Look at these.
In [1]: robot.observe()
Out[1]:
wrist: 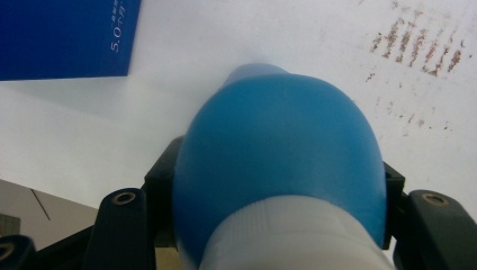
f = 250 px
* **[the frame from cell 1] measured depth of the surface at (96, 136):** 9 inches
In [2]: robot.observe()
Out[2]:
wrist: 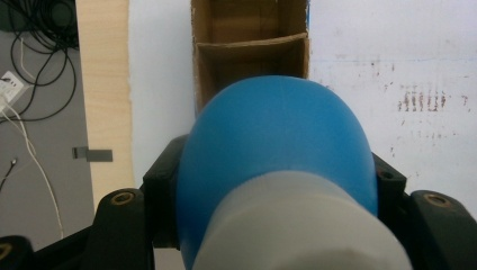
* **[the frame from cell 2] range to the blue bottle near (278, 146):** 3 inches
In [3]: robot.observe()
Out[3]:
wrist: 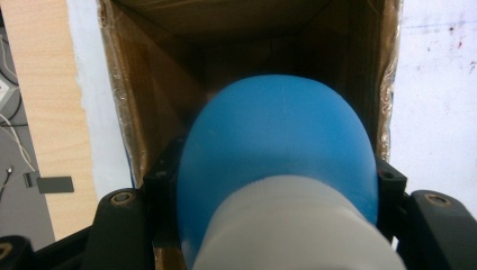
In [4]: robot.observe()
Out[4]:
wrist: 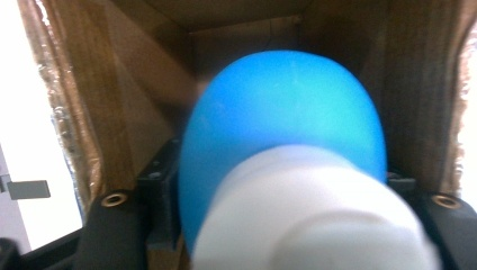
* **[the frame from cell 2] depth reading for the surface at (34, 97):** 43 inches
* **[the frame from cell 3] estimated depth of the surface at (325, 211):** 2 inches
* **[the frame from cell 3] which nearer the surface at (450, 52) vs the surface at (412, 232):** the surface at (412, 232)
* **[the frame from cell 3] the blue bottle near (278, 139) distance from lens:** 3 inches
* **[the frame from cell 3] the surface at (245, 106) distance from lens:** 3 inches
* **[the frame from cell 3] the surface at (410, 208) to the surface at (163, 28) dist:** 6 inches
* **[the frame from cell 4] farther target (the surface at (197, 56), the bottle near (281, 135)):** the surface at (197, 56)
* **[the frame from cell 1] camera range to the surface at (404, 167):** 8 inches
